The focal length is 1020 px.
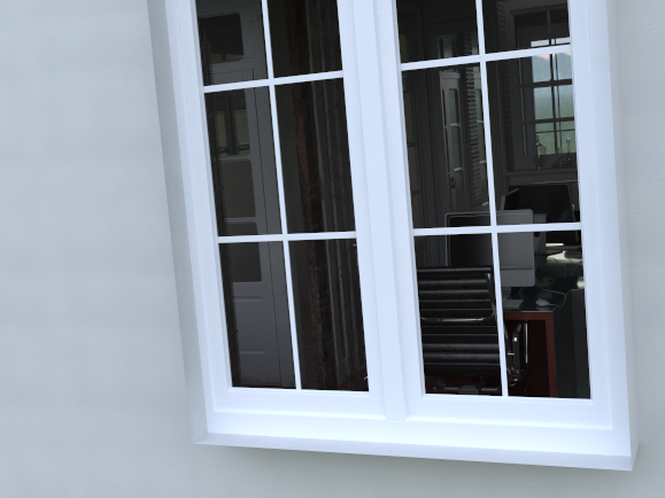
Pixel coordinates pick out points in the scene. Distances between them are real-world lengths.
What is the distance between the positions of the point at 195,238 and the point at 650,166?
5.11ft

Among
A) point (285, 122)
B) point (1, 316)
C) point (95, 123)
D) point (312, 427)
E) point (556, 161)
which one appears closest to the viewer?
point (312, 427)

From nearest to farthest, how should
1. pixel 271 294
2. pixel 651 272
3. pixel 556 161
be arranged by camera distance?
pixel 651 272 < pixel 271 294 < pixel 556 161

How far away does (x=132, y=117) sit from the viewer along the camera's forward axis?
386 centimetres

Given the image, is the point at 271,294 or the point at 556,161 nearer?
the point at 271,294

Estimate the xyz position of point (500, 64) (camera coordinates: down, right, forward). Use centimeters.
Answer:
(-157, 142, 880)

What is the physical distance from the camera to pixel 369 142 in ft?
11.1

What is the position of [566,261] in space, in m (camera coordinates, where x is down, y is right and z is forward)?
(0.08, 1.53, 6.85)

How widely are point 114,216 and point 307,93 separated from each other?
2750 millimetres

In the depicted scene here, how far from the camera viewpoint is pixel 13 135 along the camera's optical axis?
407 cm

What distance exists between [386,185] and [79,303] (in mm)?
1448

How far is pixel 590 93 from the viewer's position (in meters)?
3.14

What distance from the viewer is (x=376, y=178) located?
11.2 ft

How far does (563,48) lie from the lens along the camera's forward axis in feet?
10.4

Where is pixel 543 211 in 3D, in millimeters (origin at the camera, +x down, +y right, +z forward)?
(-261, 1460, 7220)

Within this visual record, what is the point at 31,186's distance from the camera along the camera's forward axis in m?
4.08

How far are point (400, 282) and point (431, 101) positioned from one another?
5795mm

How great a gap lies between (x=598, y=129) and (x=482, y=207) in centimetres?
799

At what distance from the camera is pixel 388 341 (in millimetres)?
3477

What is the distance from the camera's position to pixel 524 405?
3.36 metres

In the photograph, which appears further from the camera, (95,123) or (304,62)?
(304,62)

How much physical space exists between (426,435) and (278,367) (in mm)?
3629

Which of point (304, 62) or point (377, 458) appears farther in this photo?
point (304, 62)
